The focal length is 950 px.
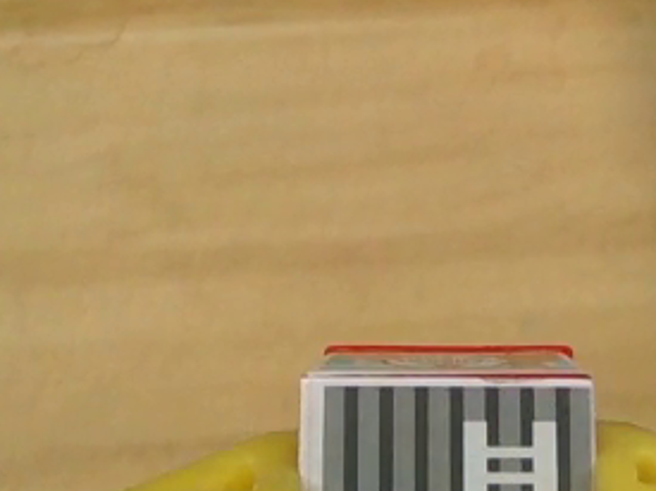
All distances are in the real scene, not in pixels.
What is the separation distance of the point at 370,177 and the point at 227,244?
3.5 cm

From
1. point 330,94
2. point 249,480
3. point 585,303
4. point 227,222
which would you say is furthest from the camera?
point 330,94

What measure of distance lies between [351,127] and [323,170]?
1.5 centimetres

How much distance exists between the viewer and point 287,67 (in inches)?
9.38

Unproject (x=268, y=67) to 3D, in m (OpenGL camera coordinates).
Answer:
(-0.015, 0.045, -0.239)

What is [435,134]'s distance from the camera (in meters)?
0.220

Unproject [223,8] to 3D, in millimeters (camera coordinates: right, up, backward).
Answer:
(-28, 65, -255)

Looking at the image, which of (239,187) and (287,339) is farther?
(239,187)

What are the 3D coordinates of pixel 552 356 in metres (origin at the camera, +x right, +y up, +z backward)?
(0.022, -0.011, -0.094)

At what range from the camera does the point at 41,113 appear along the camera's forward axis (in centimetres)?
23.8

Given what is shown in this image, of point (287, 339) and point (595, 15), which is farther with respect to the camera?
point (595, 15)

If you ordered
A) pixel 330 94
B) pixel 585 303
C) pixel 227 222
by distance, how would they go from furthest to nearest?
pixel 330 94 > pixel 227 222 > pixel 585 303

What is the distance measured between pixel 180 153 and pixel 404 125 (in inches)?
2.09

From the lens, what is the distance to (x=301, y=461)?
8.4cm

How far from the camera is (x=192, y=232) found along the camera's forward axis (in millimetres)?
211

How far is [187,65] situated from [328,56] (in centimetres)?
3.6

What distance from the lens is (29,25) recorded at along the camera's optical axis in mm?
259

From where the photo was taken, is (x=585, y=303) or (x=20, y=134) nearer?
(x=585, y=303)

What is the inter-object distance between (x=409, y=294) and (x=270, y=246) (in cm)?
3.2

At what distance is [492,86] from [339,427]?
158 mm

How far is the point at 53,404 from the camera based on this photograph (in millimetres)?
190

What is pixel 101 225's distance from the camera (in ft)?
0.704

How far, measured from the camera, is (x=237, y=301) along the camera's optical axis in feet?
0.651
